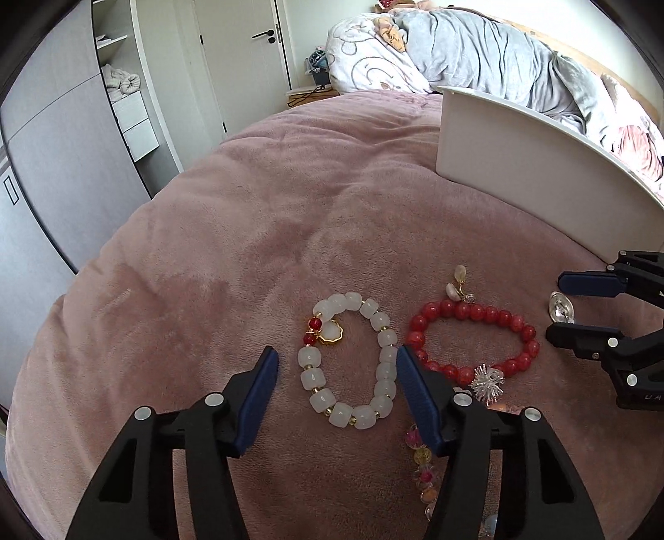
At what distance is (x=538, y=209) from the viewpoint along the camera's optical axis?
0.182 meters

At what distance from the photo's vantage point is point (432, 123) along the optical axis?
35.9 cm

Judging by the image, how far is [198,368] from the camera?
0.121 meters

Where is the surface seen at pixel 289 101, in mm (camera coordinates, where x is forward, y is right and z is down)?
(1145, -251, -1042)

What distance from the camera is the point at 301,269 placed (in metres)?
0.158

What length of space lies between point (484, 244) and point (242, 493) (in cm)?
20.7

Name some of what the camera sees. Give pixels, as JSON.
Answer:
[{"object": "white bead bracelet", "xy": [353, 361]}]

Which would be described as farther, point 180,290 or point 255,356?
point 180,290

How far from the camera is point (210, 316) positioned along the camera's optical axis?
5.48 inches

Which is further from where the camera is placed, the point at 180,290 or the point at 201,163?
the point at 201,163

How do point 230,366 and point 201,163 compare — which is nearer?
point 230,366

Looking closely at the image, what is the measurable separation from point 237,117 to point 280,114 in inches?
78.33

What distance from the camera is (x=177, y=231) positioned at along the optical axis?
0.180m

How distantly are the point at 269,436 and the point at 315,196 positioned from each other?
17.9 cm

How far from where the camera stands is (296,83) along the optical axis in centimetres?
133.7

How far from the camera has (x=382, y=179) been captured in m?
0.217

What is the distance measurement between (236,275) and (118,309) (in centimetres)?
9.4

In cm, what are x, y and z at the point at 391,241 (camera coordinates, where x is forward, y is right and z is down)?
(16.7, 3.8, -3.0)
